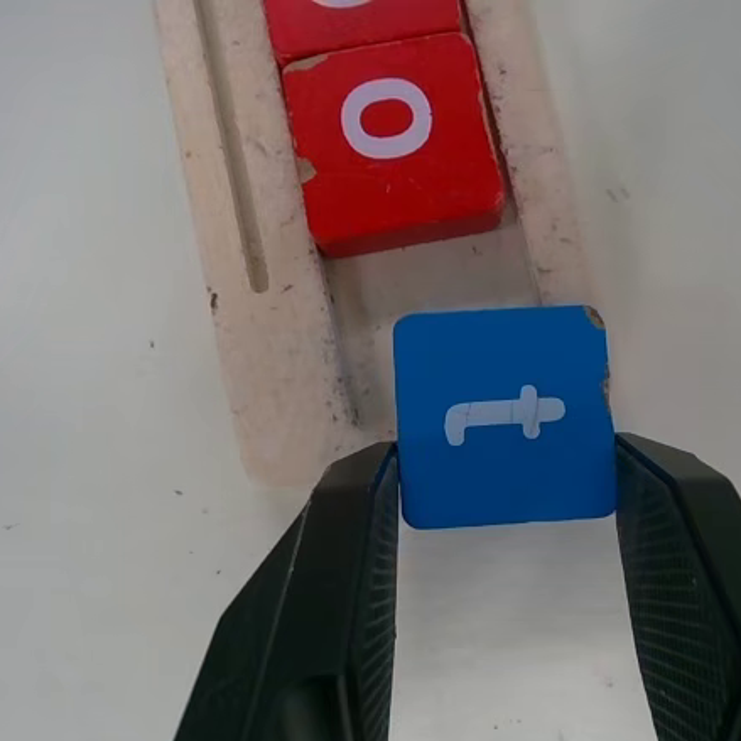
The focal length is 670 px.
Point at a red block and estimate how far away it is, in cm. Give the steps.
Location: (394, 147)
Opposite edges: (377, 47), (413, 244)
Size in the image = sqrt((413 - 377)^2 + (244 - 47)^2) = 200 px
Actual size ≈ 3.4 cm
Depth = focal length * actual size / size in the image = 670 * 3.4 / 200 = 11.4 cm
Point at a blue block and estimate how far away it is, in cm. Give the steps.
Location: (503, 409)
Opposite edges: (498, 311), (511, 522)
Size in the image = sqrt((511 - 498)^2 + (522 - 311)^2) = 211 px
Actual size ≈ 3.0 cm
Depth = focal length * actual size / size in the image = 670 * 3.0 / 211 = 9.5 cm
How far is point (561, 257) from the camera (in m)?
0.116
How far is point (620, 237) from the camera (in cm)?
12.3
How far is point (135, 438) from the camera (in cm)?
11.9
